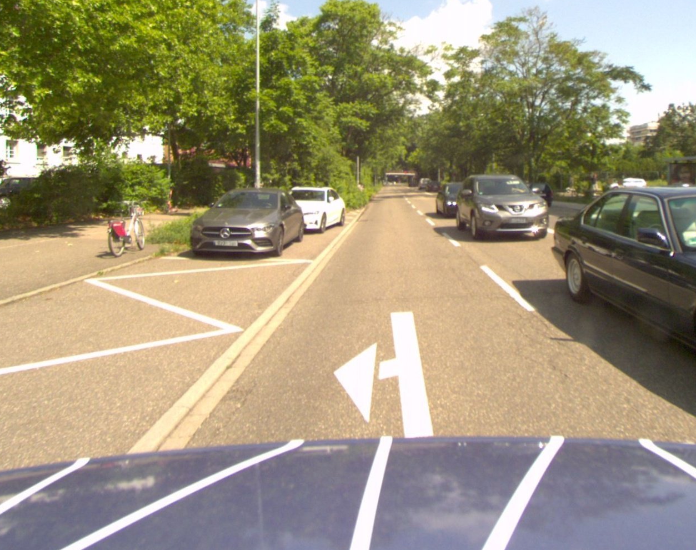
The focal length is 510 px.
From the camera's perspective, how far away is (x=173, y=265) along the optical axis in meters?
10.6

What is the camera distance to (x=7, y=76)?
972 cm

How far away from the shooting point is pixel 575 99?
39.0 m

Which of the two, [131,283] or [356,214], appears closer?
[131,283]

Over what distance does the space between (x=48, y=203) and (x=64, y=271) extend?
26.2ft

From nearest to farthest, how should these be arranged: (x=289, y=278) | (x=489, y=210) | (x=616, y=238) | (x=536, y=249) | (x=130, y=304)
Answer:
(x=616, y=238)
(x=130, y=304)
(x=289, y=278)
(x=536, y=249)
(x=489, y=210)

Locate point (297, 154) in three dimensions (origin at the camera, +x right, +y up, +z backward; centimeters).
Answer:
(-206, 502, -2070)

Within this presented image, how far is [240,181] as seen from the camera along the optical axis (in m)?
33.9

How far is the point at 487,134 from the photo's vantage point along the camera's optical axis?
4817cm

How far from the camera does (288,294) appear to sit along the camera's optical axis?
8075 millimetres

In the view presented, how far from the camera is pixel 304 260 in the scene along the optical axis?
1131 centimetres

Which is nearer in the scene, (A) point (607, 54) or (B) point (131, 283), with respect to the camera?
(B) point (131, 283)

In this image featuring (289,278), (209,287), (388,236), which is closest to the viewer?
(209,287)

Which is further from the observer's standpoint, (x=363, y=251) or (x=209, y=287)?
(x=363, y=251)

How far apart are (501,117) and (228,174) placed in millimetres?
27082

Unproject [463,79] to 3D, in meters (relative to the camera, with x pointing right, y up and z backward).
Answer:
(10.72, 17.88, -43.61)

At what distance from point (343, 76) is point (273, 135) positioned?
51.1ft

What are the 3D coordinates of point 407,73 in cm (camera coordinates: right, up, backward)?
(457, 1515, -3613)

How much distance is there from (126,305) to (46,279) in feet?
7.84

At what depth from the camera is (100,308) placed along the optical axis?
7.21 m

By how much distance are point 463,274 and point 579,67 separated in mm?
37477

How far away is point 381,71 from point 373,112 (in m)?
3.35

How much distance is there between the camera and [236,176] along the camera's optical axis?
32619 millimetres
